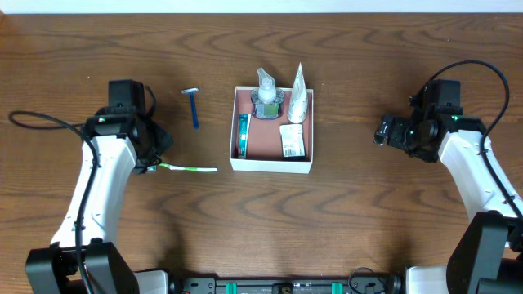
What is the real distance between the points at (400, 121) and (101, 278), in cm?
62.6
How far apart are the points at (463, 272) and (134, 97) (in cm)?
55.8
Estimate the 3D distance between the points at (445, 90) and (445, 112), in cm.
3.9
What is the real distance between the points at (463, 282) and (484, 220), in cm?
8.6
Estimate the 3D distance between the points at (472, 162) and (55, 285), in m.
0.549
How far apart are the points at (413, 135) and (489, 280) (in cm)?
34.4
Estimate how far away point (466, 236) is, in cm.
46.0
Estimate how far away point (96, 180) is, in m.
0.484
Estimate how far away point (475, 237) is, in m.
0.439
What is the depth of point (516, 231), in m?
0.453
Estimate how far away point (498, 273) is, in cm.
43.3
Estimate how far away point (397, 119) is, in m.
0.777
